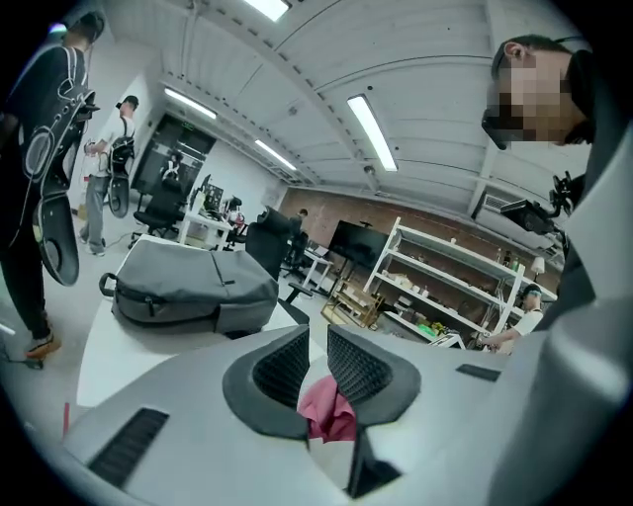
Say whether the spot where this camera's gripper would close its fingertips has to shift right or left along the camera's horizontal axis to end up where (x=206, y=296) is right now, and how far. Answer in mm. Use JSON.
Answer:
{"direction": "left", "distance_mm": 260}

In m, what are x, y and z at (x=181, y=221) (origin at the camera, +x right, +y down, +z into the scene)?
(-2.772, -0.621, 2.394)

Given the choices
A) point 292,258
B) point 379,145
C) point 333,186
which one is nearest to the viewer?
point 379,145

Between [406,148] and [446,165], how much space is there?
653 mm

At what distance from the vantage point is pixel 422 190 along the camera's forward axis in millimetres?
2555

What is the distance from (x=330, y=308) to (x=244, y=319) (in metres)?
2.253

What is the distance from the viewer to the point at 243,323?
0.336 metres

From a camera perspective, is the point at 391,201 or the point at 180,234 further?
the point at 391,201

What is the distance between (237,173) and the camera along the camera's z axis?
13.897ft

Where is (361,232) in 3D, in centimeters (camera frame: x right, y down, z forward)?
(85.9, -38.8, 288.3)

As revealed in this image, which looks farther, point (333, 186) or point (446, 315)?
point (333, 186)

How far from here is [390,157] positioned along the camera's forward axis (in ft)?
5.635

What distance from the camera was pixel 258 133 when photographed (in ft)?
9.437

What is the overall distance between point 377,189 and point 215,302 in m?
3.751

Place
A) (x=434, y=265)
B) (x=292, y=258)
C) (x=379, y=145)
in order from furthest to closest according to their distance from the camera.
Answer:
1. (x=292, y=258)
2. (x=434, y=265)
3. (x=379, y=145)

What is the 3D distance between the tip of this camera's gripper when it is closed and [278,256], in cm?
121.6

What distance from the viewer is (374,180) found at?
3.056 m

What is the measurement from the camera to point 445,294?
206.6cm

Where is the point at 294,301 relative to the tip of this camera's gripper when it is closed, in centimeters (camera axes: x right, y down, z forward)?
(-40.6, 78.0, 231.2)

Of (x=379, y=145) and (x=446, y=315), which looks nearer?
(x=379, y=145)

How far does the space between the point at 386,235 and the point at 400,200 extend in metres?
1.061

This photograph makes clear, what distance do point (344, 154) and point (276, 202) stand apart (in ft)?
11.300

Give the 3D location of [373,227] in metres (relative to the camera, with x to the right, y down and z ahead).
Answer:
(1.238, -0.551, 3.217)

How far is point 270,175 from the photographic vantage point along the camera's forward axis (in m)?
4.977

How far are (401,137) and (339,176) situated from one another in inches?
90.53

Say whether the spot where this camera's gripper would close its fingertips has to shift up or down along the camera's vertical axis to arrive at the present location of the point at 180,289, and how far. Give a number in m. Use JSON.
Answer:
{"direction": "down", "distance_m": 0.029}

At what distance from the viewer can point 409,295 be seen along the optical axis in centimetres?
239.6
